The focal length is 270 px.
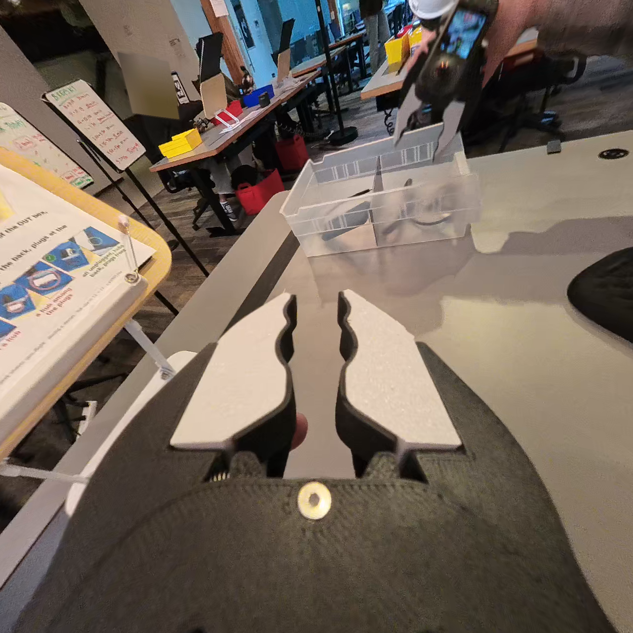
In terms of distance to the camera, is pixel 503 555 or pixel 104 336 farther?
pixel 104 336

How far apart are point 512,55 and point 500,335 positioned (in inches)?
63.25

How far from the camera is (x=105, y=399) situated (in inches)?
62.75

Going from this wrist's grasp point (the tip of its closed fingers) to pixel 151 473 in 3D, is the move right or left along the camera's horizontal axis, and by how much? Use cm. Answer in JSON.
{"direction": "left", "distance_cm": 3.5}

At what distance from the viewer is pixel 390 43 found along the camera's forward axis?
160.3 cm

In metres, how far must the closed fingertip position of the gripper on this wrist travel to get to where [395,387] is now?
0.08

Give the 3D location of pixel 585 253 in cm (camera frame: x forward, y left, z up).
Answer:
(32.8, -33.2, 7.8)

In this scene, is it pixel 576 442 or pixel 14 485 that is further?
pixel 14 485

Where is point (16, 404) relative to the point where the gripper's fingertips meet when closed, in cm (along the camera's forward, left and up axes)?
(4.3, 21.0, -7.2)

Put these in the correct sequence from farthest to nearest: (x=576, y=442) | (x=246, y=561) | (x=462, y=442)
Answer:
(x=576, y=442) > (x=462, y=442) > (x=246, y=561)

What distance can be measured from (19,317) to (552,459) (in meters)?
0.45

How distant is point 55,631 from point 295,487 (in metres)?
0.04

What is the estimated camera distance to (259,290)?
0.49m

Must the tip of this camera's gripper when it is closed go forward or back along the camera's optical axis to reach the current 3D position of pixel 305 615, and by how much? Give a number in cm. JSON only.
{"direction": "back", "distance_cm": 10.5}

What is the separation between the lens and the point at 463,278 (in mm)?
361

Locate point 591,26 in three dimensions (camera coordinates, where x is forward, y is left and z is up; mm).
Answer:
(290, -301, 317)

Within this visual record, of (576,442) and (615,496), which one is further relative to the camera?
(576,442)

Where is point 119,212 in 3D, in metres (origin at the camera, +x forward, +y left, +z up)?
(0.302, 0.224, 0.118)

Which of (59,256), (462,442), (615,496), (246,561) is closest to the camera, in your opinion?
(246,561)

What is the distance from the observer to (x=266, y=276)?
20.03 inches

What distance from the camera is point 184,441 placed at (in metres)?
0.06

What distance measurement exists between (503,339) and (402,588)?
1.033 ft

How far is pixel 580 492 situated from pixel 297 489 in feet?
0.87

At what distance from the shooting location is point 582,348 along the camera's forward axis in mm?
260

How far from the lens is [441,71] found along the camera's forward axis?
0.942 feet

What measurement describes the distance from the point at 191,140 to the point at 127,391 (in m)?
2.41

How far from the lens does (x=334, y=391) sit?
0.31 metres
